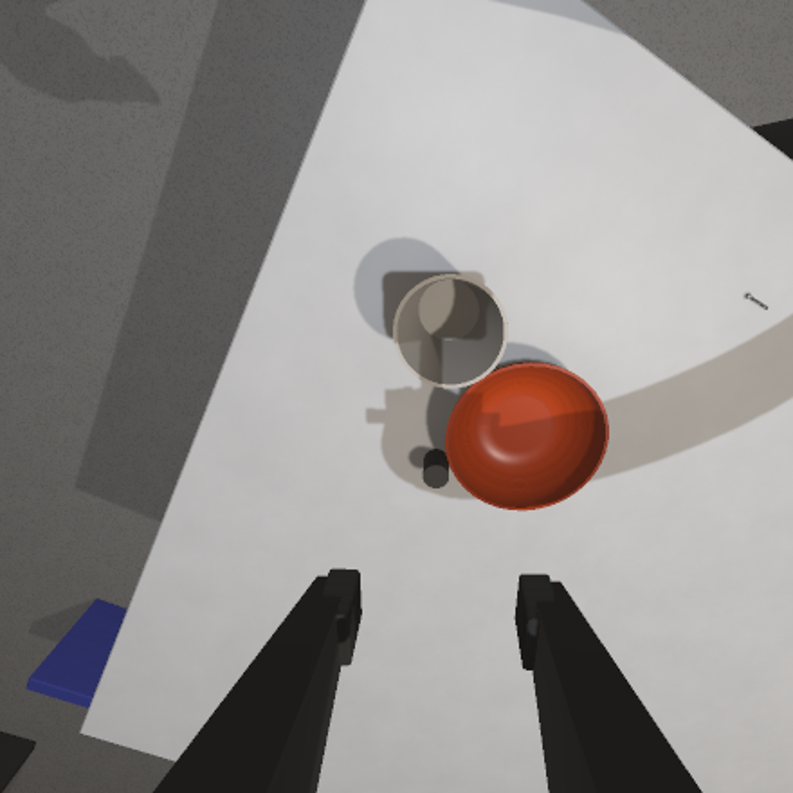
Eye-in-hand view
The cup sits 36.2 centimetres from the gripper's fingertips.
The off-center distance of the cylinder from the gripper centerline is 1.2 centimetres left.
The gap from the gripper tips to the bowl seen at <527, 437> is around 39.3 centimetres.
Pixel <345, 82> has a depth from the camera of 37.7 centimetres.
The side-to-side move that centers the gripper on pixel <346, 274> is 8.6 centimetres left.
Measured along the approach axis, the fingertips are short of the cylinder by 33.3 centimetres.
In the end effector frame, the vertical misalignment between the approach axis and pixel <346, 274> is 2.7 centimetres up.
